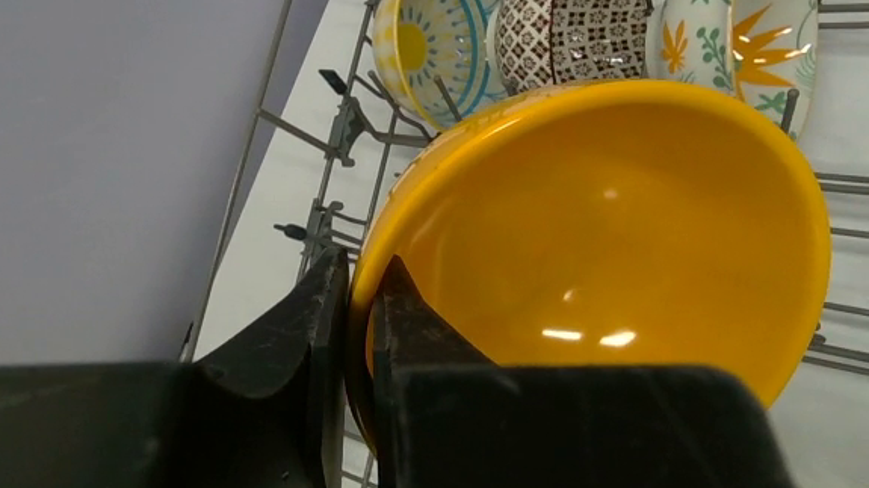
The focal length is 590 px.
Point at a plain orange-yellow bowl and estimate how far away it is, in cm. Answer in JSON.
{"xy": [632, 222], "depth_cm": 16.3}
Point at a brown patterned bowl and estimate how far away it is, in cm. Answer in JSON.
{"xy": [572, 23], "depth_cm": 37.0}
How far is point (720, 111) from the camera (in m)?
0.115
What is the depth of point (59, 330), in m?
0.466
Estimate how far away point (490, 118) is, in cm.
11.4
